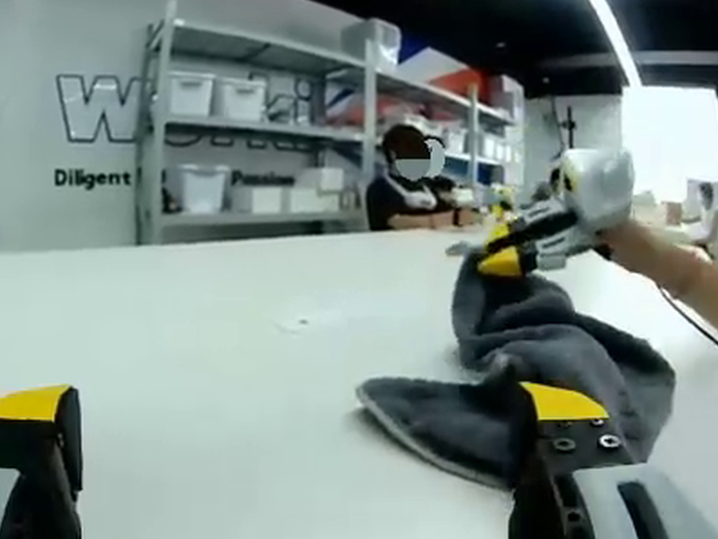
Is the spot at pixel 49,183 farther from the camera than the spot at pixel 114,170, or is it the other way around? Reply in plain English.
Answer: The more distant is the spot at pixel 114,170.
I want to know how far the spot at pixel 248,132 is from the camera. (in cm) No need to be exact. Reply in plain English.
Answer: The camera is 264 centimetres from the spot at pixel 248,132.
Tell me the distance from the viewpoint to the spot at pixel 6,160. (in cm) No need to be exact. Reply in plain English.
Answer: About 152 centimetres.
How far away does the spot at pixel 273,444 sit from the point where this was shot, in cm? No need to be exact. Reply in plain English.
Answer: 24 centimetres or so.
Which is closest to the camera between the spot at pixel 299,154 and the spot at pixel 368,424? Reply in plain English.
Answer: Should be the spot at pixel 368,424.
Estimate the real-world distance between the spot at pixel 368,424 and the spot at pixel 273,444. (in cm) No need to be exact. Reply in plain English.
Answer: Just about 7 centimetres.
